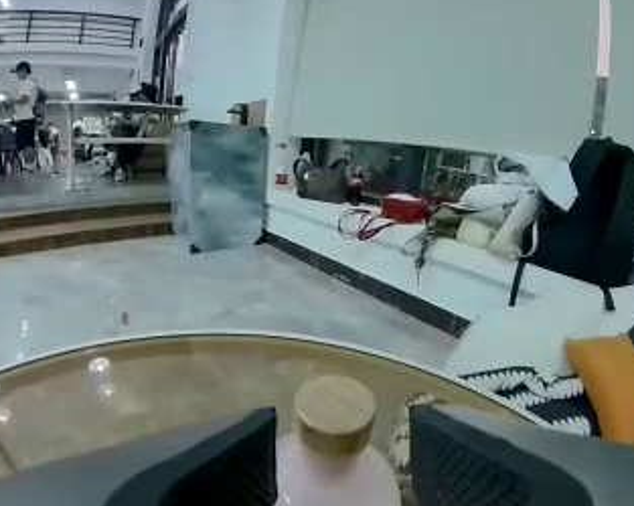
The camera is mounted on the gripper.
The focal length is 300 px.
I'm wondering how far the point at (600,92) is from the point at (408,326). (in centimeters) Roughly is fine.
118

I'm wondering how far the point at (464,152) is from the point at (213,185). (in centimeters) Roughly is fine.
144

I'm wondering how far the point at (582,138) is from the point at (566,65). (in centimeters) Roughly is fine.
29

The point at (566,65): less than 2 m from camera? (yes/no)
yes

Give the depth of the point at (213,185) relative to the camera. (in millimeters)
1803

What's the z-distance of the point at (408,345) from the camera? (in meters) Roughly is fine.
1.07

